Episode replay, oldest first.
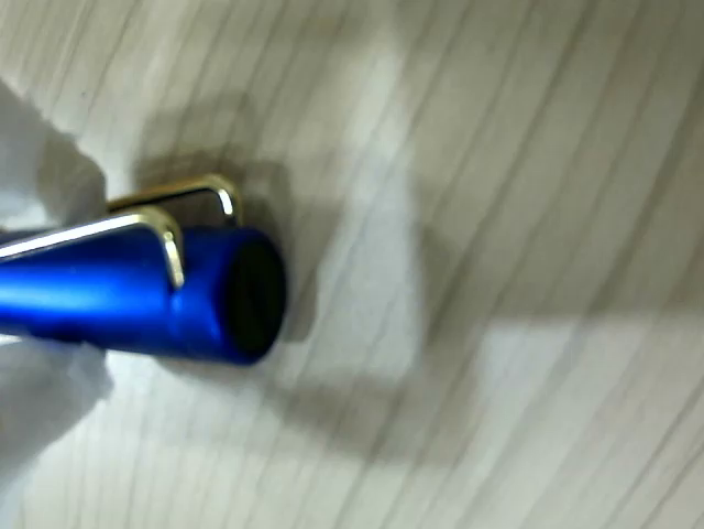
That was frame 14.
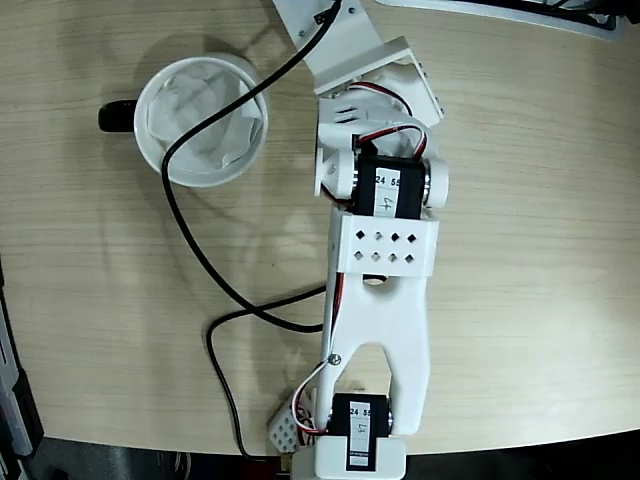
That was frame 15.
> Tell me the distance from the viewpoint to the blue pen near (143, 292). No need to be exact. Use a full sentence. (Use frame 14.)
From the lens, the blue pen near (143, 292) is about 5 cm away.
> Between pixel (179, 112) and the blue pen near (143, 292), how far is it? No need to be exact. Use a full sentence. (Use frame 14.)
The actual distance between the blue pen near (143, 292) and pixel (179, 112) is close to 2 cm.
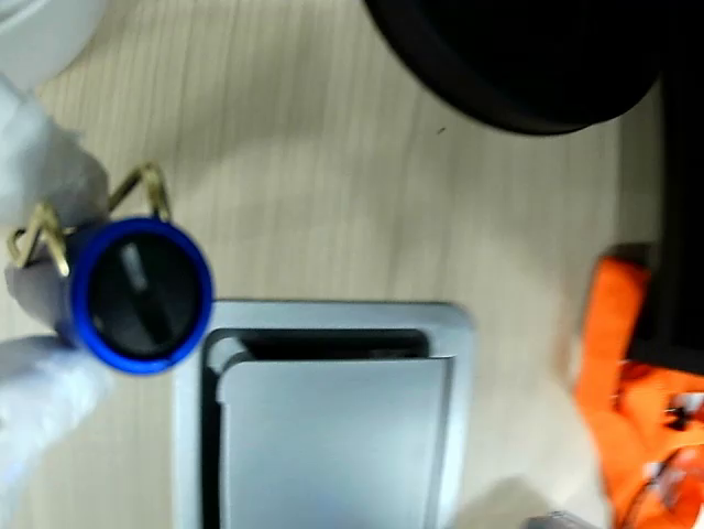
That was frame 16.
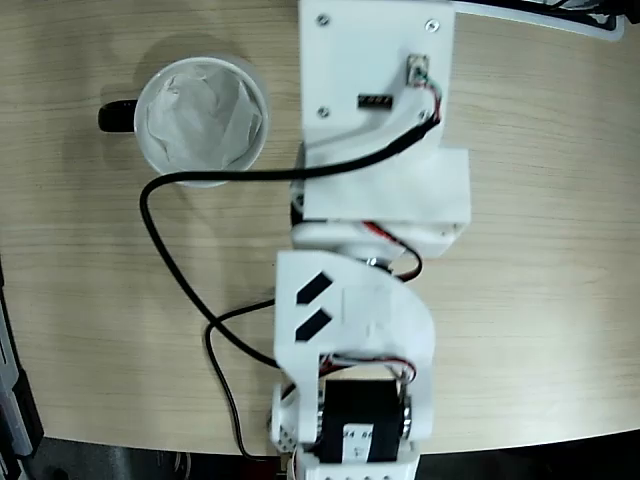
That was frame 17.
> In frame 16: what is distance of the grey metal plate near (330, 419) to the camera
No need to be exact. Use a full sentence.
Along the camera's viewing axis, the grey metal plate near (330, 419) is 24 cm out.
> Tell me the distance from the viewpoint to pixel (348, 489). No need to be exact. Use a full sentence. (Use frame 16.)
The distance between the lens and pixel (348, 489) is 24 cm.
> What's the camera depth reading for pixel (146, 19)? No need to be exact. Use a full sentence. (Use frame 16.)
The estimated depth of pixel (146, 19) from the camera is 20 cm.
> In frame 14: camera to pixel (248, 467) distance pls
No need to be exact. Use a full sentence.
Looking through the camera, pixel (248, 467) is about 7 cm away.
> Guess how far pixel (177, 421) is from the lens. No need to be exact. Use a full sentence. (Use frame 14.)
Pixel (177, 421) appears at a camera distance of 7 cm.
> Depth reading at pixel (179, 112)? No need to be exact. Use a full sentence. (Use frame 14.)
The z-distance from the camera to pixel (179, 112) is 6 cm.
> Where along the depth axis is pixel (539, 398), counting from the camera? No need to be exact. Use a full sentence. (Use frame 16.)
The camera sees pixel (539, 398) at a depth of 28 cm.
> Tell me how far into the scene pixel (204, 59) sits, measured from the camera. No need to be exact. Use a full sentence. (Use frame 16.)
The camera is separated from pixel (204, 59) by 21 cm.
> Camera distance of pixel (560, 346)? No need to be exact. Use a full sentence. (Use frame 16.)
The range from the camera to pixel (560, 346) is 28 cm.
